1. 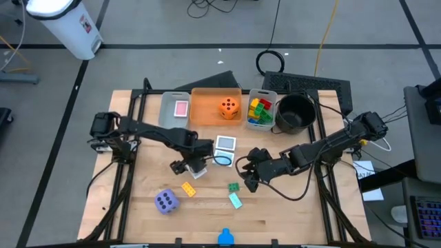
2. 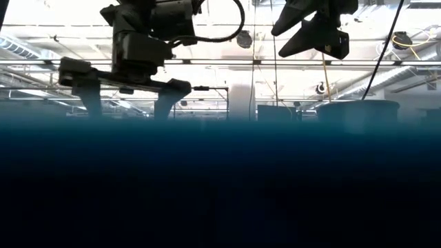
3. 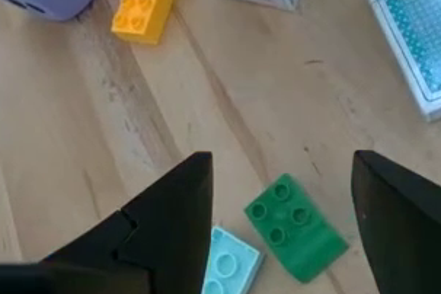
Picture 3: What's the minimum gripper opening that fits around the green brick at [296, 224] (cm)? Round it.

Somewhere near 3 cm.

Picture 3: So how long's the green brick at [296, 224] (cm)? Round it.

Estimated 5 cm.

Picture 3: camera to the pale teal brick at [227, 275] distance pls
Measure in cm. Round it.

Close to 25 cm.

